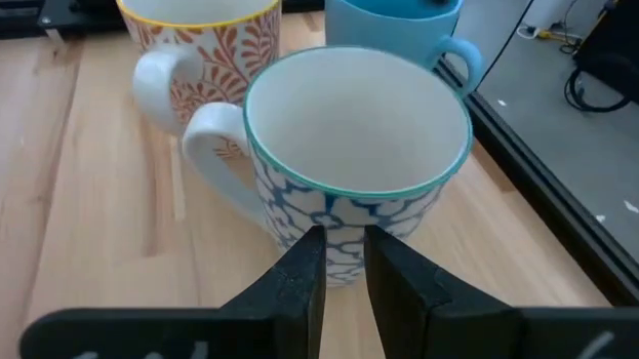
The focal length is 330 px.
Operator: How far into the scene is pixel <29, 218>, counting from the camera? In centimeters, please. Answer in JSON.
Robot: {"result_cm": 24.7}
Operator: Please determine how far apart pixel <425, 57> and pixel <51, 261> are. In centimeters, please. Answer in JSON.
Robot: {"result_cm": 29.0}
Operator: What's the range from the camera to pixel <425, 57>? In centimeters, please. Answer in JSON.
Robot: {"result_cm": 21.1}
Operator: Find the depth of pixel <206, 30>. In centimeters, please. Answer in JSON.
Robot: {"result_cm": 15.2}
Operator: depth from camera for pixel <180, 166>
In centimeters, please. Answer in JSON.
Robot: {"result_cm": 28.8}
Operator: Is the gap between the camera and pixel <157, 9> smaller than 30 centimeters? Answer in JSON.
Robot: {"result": true}
